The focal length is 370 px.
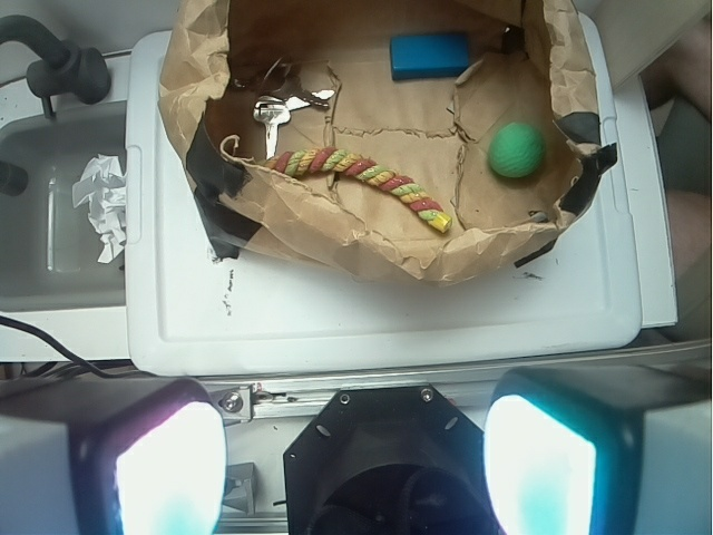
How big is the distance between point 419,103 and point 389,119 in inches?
1.14

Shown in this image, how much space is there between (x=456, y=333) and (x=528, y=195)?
0.404ft

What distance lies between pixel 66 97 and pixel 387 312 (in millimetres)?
346

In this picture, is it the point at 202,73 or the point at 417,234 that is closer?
the point at 202,73

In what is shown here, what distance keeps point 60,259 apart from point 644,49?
50.3 cm

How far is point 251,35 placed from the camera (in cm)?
27.6

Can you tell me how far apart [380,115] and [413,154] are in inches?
1.70

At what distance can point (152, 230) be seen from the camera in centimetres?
29.5

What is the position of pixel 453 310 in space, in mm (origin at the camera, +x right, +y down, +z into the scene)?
(89, 29, 283)

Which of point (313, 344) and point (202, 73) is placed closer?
point (202, 73)

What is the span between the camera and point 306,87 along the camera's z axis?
300mm

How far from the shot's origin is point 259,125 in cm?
29.8

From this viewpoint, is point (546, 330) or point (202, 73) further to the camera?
point (546, 330)

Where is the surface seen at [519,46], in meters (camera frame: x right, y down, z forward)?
(0.147, -0.184, 0.283)

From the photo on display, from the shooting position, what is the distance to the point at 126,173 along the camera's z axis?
30.0cm

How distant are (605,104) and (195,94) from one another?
0.321m

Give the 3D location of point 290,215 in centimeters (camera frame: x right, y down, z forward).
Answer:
(-2.3, -2.7, 17.4)

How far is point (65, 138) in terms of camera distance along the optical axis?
311 mm

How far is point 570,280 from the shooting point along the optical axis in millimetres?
282

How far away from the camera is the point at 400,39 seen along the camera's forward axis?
291mm

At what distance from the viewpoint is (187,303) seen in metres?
0.291
